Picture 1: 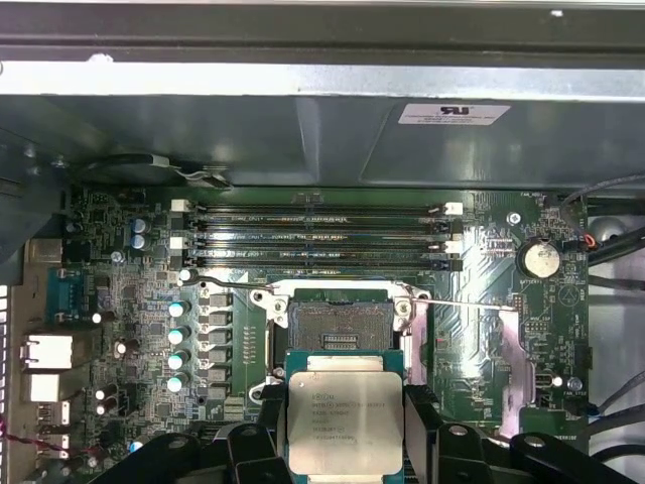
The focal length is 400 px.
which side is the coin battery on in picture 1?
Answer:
right
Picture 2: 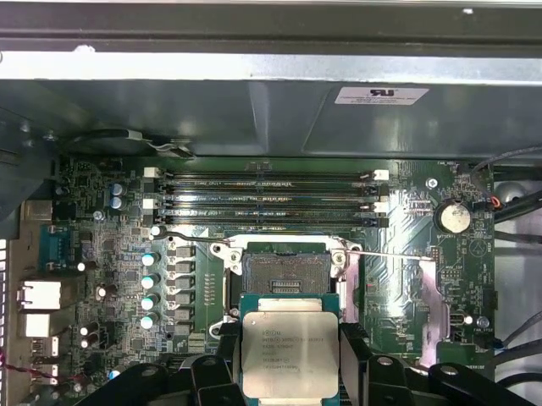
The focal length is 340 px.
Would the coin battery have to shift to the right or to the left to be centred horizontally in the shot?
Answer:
left
